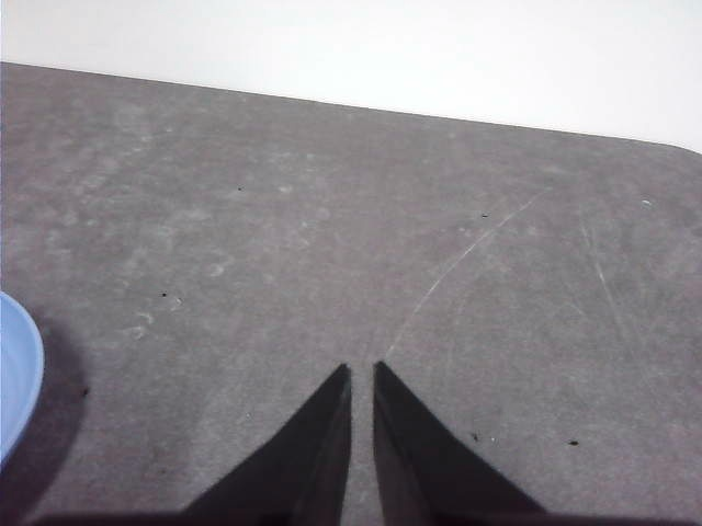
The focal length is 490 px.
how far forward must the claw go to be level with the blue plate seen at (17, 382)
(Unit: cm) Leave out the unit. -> 9.8
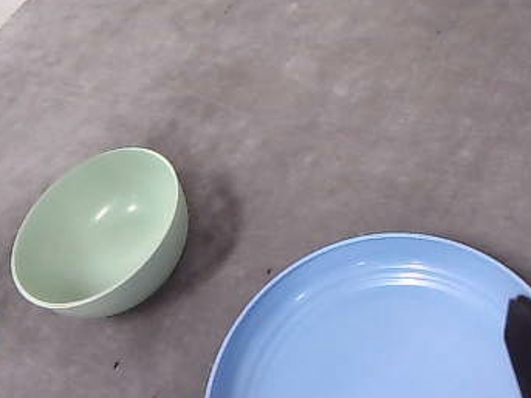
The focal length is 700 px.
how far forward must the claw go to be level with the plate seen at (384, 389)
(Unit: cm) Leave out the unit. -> 21.0
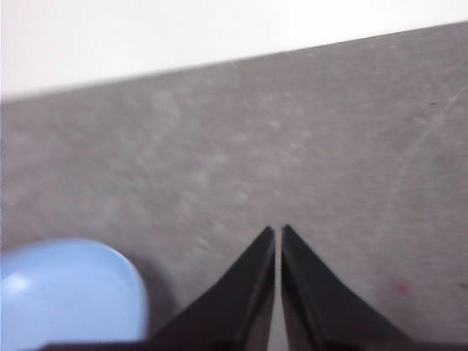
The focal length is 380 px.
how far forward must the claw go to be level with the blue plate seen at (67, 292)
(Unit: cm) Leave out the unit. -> 13.2
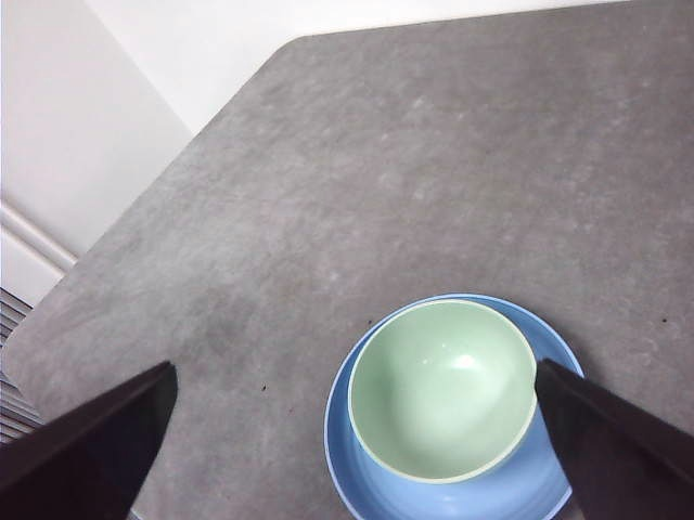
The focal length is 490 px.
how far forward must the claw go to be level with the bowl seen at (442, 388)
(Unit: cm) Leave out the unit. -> 22.7
